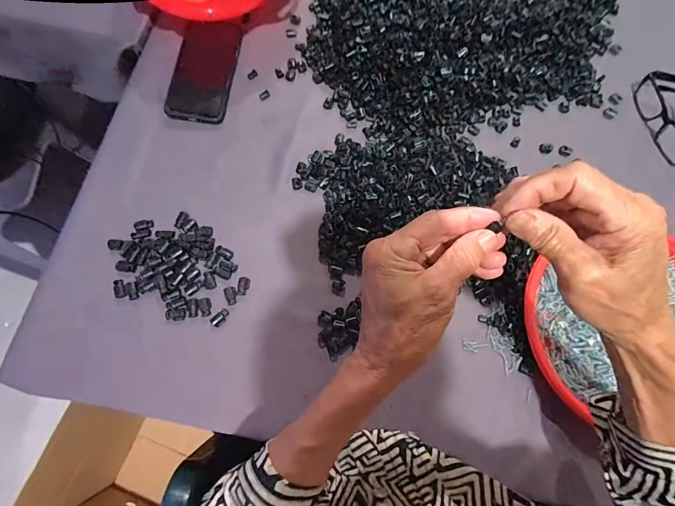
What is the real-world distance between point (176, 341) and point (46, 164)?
0.580 meters

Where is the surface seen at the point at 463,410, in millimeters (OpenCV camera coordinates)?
(138, 173, 393)

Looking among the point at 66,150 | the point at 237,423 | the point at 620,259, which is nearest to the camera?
the point at 620,259

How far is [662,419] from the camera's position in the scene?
0.769 feet

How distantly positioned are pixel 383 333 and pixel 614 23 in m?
0.636

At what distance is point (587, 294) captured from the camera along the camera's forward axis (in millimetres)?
194

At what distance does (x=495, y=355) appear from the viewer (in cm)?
40.8

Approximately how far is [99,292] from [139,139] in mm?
195

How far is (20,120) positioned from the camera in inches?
25.47

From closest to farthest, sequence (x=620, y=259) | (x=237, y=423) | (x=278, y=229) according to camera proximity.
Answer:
(x=620, y=259), (x=237, y=423), (x=278, y=229)

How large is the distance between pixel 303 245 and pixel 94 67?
0.451m

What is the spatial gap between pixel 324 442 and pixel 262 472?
1.85 inches

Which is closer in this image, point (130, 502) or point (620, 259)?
point (620, 259)

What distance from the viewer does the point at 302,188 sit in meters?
0.451

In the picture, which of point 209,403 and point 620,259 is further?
point 209,403

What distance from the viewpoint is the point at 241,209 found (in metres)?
0.443

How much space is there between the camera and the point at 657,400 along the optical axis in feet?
0.756

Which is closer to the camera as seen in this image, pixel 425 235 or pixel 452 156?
pixel 425 235

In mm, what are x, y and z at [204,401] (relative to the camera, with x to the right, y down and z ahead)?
(-142, 157, 380)

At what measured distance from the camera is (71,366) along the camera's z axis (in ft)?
1.244

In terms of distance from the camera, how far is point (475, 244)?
0.715 feet

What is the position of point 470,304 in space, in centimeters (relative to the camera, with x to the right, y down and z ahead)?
(15.6, 6.0, 41.9)

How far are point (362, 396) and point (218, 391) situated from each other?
9.21 inches
